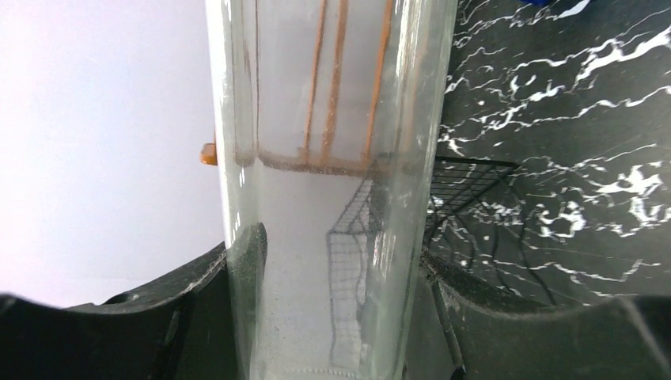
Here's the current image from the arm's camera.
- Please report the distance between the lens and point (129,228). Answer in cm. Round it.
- About 59cm from the camera.
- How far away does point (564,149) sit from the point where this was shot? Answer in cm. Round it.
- Its depth is about 29cm.
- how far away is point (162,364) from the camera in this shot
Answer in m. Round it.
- 0.06m or so.
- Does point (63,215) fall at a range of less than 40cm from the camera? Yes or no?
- no
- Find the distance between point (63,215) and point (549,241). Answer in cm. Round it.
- That's roughly 70cm.
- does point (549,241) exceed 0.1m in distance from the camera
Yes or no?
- yes
